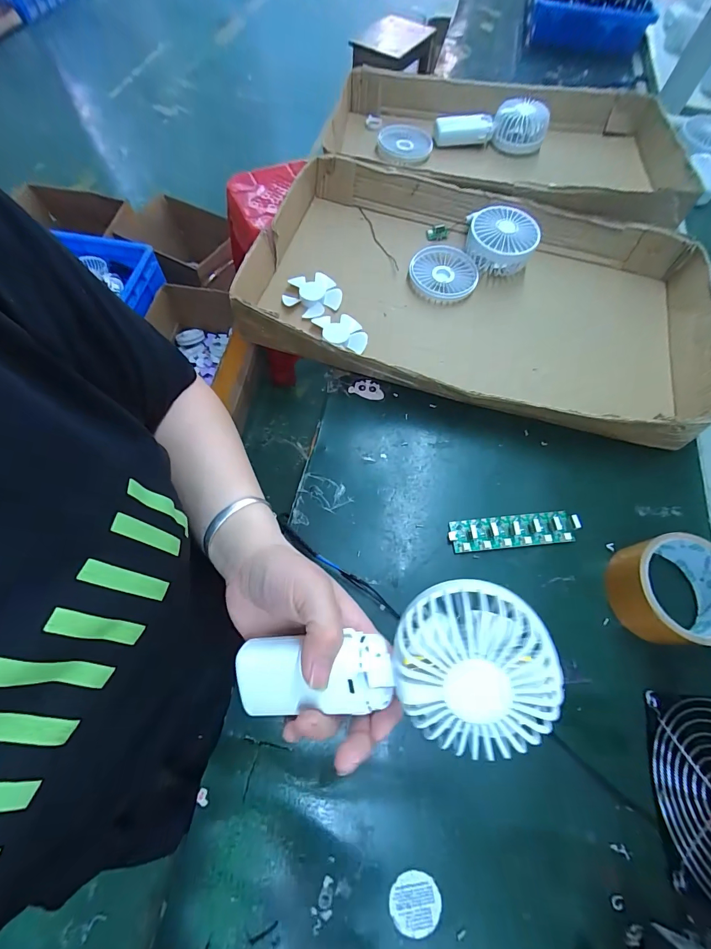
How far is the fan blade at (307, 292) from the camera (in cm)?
47.3
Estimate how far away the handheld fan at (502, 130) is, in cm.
64.6
